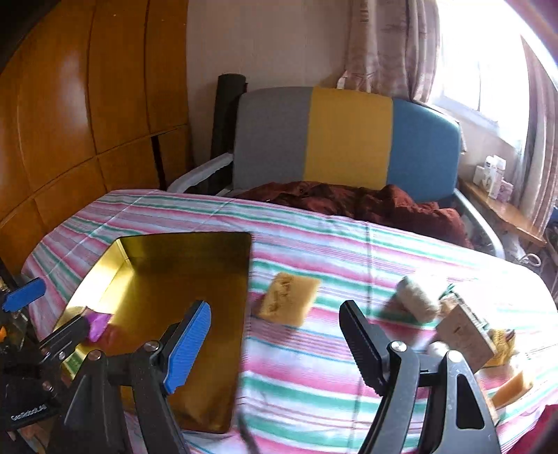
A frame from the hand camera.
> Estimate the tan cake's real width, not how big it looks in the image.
6.0cm.
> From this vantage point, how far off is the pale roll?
23.6cm.
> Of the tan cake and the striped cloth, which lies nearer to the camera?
The tan cake.
